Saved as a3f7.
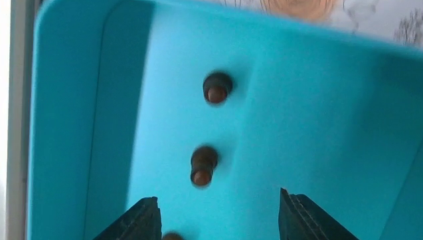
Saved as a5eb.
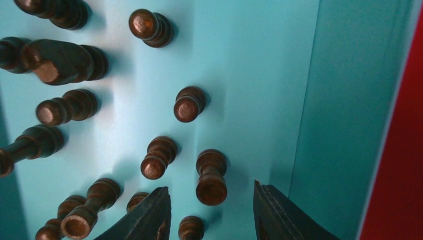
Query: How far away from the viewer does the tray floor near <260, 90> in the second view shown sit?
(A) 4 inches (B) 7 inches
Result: (A)
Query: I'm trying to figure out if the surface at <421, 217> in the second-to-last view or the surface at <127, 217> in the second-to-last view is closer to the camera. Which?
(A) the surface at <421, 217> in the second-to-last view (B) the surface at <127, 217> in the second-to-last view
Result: (B)
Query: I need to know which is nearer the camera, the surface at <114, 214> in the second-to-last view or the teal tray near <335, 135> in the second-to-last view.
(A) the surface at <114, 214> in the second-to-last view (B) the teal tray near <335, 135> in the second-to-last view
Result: (B)
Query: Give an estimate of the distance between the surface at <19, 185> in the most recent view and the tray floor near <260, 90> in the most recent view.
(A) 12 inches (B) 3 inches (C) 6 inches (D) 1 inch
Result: (C)
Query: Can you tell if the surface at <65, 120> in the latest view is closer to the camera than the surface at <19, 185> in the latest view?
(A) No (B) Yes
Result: (B)
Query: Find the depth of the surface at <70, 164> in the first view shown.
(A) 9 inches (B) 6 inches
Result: (B)
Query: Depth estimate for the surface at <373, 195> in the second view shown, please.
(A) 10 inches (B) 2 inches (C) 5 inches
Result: (C)
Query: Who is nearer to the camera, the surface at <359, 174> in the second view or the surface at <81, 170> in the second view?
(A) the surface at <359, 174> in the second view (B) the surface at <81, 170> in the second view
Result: (A)
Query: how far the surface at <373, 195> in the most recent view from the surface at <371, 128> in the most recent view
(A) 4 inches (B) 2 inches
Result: (A)
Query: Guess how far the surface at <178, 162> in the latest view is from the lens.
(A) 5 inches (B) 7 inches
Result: (A)
